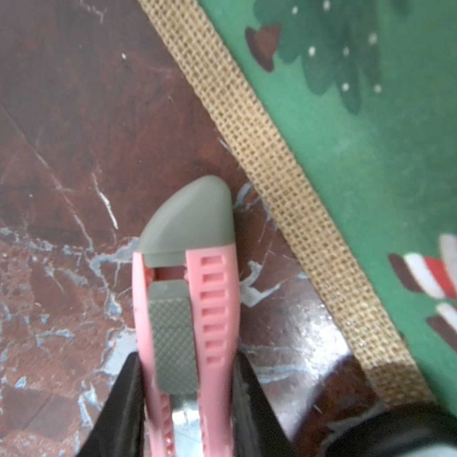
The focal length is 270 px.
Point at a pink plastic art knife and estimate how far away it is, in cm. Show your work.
Position in the image: (187, 307)
Opposite edges: (135, 321), (239, 315)
Size in the image = sqrt((239 - 135)**2 + (321 - 315)**2) = 104 px
Real size ~ 3.1 cm
Depth = focal length * real size / size in the image = 270 * 3.1 / 104 = 8.0 cm
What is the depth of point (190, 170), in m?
0.091
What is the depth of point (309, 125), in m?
0.077
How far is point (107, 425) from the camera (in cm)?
6.4
